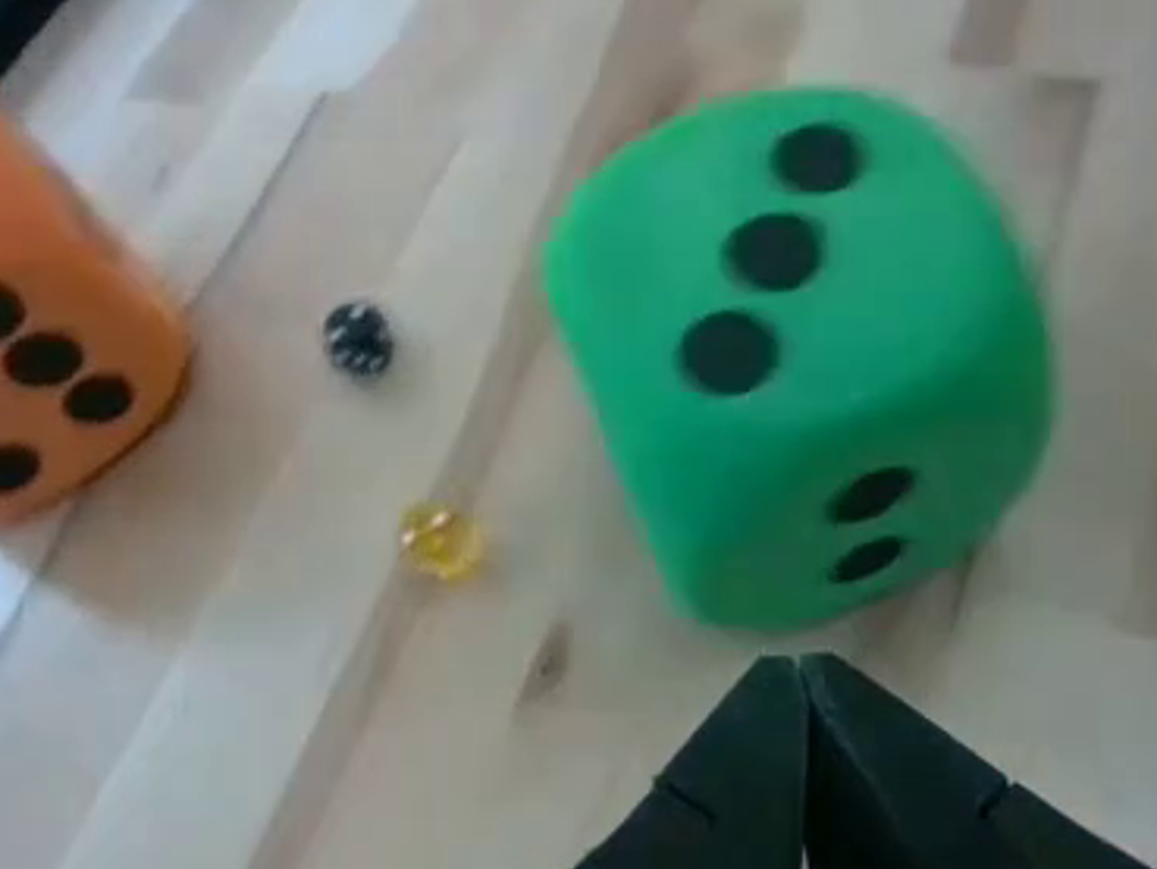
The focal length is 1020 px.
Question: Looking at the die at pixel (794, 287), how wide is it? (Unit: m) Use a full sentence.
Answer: The width across the die at pixel (794, 287) works out to 0.076m.

